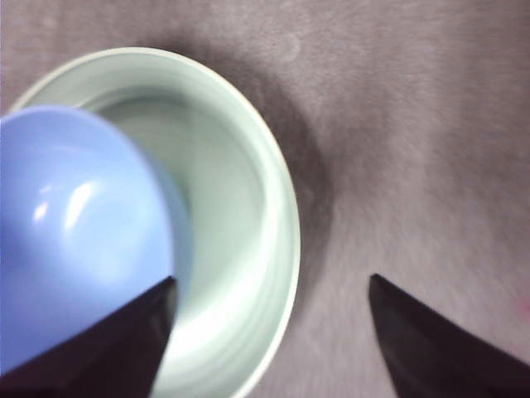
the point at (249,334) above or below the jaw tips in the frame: Below.
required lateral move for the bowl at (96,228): Left.
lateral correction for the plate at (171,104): Left.
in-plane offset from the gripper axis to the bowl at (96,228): 105 millimetres left, 26 millimetres down.
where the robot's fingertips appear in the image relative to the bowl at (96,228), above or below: Below.
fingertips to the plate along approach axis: 123 millimetres.
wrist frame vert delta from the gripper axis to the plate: 44 millimetres up.
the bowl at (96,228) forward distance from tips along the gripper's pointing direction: 98 millimetres.
